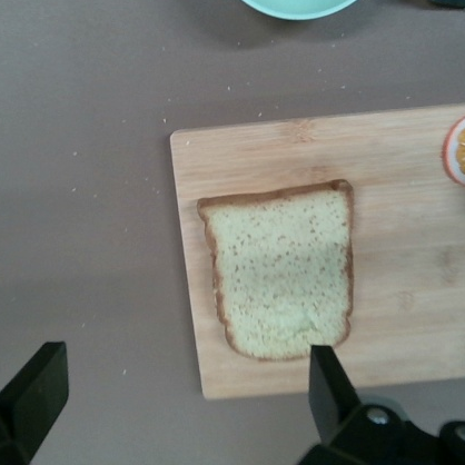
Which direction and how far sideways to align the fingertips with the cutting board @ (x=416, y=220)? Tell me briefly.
Something like 167mm right.

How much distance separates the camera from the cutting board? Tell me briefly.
The cutting board sits about 338mm away.

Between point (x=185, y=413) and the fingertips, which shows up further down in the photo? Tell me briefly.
In the photo, point (x=185, y=413) appears further down.

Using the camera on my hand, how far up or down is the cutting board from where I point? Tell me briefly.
Should be 23mm up.

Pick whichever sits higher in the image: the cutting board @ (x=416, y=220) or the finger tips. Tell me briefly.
The cutting board @ (x=416, y=220) is higher in the image.

